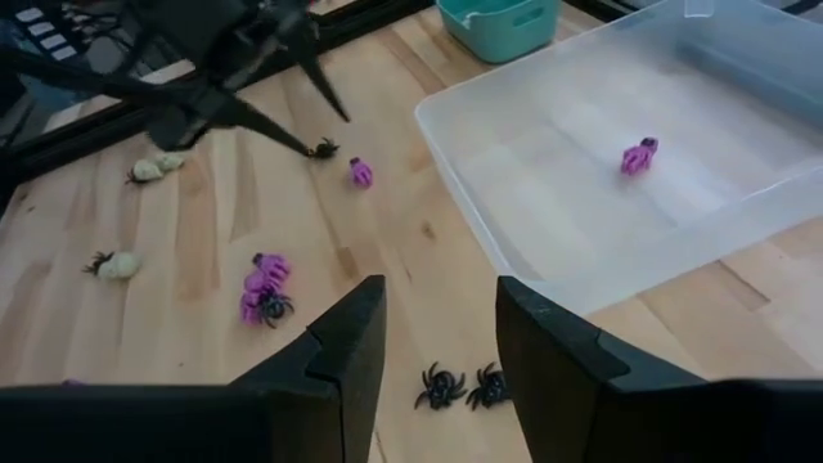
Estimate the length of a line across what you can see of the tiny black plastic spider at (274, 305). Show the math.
True span ≈ 2.2 cm
Opposite edges: (262, 317), (285, 296)
Apparent span = sqrt((285 - 262)^2 + (317 - 296)^2) = 31 px
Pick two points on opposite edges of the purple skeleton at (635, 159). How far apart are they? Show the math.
True span ≈ 3.1 cm
Opposite edges: (621, 169), (657, 146)
Apparent span = sqrt((657 - 621)^2 + (169 - 146)^2) = 43 px
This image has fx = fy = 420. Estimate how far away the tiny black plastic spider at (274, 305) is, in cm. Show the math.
Distance from the camera = focal length * true span / apparent span = 420 * 2.2 / 31 = 29.8 cm
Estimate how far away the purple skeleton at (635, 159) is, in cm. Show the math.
Distance from the camera = focal length * true span / apparent span = 420 * 3.1 / 43 = 30.3 cm
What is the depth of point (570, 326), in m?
0.08
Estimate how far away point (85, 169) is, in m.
0.53
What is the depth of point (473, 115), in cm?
34.6
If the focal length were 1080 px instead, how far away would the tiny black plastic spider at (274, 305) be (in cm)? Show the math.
Distance from the camera = focal length * true span / apparent span = 1080 * 2.2 / 31 = 76.6 cm
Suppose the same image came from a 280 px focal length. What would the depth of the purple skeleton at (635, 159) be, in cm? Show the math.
Distance from the camera = focal length * true span / apparent span = 280 * 3.1 / 43 = 20.2 cm
